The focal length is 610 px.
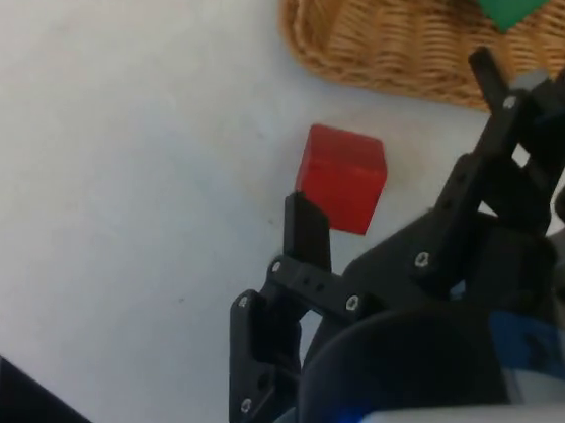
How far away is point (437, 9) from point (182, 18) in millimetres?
150

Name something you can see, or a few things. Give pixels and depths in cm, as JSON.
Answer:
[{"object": "red block", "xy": [341, 176], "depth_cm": 37.4}]

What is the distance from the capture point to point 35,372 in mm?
562

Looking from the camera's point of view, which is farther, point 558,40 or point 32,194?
point 32,194

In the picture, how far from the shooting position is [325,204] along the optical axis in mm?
385

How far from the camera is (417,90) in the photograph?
332 millimetres

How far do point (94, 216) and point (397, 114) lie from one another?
0.763 ft

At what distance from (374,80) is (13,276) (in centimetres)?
33.7

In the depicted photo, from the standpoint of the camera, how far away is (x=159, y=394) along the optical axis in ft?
1.870

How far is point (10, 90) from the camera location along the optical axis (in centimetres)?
41.0

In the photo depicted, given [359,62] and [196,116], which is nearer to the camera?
[359,62]

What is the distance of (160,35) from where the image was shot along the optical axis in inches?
15.13

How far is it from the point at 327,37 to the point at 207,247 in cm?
20.2

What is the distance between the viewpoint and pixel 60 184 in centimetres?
44.9

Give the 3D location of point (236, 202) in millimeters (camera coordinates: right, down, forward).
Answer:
(-34, -6, 449)

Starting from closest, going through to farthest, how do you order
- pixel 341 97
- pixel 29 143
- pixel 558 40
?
pixel 558 40
pixel 341 97
pixel 29 143

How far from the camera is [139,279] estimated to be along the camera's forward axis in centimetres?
49.4

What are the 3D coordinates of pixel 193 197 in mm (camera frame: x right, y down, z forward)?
(-64, -10, 448)
